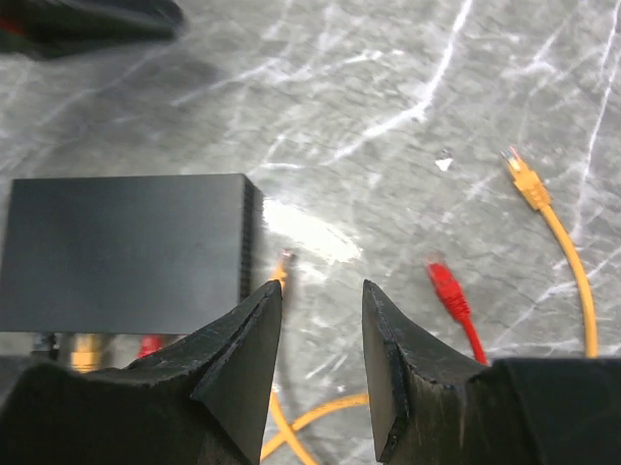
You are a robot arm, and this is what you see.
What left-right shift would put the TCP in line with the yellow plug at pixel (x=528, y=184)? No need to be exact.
right: 125 mm
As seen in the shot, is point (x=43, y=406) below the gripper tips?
yep
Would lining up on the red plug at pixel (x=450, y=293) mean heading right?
yep
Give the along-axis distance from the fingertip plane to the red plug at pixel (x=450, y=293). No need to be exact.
about 50 mm
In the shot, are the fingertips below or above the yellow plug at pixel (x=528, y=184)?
below
